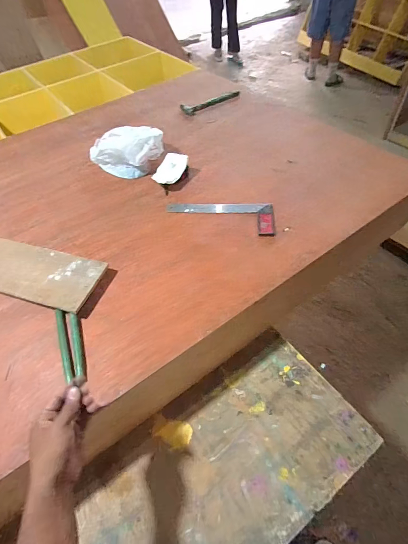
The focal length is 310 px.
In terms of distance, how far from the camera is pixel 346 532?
127.0 centimetres

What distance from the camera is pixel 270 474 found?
2.178ft

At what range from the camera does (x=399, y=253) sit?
2.110 meters

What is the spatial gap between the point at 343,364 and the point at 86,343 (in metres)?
1.570

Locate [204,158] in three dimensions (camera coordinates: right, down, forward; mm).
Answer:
(1, -404, 1093)

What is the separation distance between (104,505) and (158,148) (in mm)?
951

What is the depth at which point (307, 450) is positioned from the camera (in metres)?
0.687

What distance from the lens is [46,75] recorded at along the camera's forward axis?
1847 mm

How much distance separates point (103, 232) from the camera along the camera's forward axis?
884mm

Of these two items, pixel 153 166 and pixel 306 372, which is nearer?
pixel 306 372

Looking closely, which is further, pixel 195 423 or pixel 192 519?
pixel 195 423

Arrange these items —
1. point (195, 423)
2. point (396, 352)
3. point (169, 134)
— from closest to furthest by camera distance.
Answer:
1. point (195, 423)
2. point (169, 134)
3. point (396, 352)

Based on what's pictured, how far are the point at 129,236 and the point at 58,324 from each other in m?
0.306

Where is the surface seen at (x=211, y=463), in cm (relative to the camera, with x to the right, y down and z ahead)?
(1.7, 42.2, 67.7)

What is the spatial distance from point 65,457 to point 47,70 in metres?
2.161

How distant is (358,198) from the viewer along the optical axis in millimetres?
897

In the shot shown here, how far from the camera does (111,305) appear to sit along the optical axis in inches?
28.19

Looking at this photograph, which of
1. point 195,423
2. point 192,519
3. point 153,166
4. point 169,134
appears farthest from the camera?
point 169,134

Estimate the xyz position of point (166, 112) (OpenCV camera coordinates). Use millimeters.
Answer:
(-159, -669, 1292)

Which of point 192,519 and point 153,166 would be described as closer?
point 192,519

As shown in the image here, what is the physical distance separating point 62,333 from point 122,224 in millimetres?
365

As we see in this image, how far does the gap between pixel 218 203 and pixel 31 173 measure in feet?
2.424

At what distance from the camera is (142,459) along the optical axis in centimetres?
69.9
